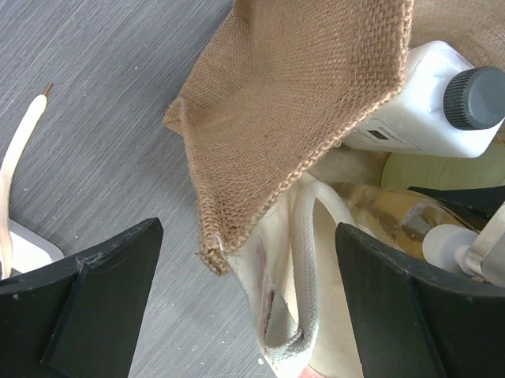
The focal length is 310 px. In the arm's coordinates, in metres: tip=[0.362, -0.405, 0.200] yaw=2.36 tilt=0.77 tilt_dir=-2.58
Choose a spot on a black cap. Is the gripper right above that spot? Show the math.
Black cap: at (474, 96)
Going straight down, the gripper lands at: (213, 183)
Offset right in the image ≈ 0.128 m
Offset up in the image ≈ 0.066 m
Image right, in the arm's axes = (cos(yaw), sin(yaw)) = (cos(2.36), sin(2.36)) = (-0.710, 0.704)
Image up, in the arm's axes = (-sin(yaw), cos(yaw)) = (-0.704, -0.710)
Move = offset right × image right + offset up × image up = 0.128 × (-0.710, 0.704) + 0.066 × (-0.704, -0.710) = (-0.137, 0.043) m
Goal = tip + move = (0.362, -0.405) + (-0.137, 0.043) = (0.225, -0.362) m
Distance to move = √((-0.137)² + 0.043²) = 0.144 m
Lined up (within 0.02 m)? 0.144 ≥ 0.02, so no
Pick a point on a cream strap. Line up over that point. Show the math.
Cream strap: at (37, 106)
Going straight down, the gripper lands at: (213, 183)
Offset right in the image ≈ -0.160 m
Offset up in the image ≈ 0.073 m
Image right, in the arm's axes = (cos(yaw), sin(yaw)) = (cos(2.36), sin(2.36)) = (-0.710, 0.704)
Image up, in the arm's axes = (-sin(yaw), cos(yaw)) = (-0.704, -0.710)
Move = offset right × image right + offset up × image up = -0.160 × (-0.710, 0.704) + 0.073 × (-0.704, -0.710) = (0.062, -0.164) m
Goal = tip + move = (0.362, -0.405) + (0.062, -0.164) = (0.424, -0.569) m
Distance to move = √(0.062² + (-0.164)²) = 0.175 m
Lined up to begin with (within 0.02 m)? 0.175 ≥ 0.02, so no
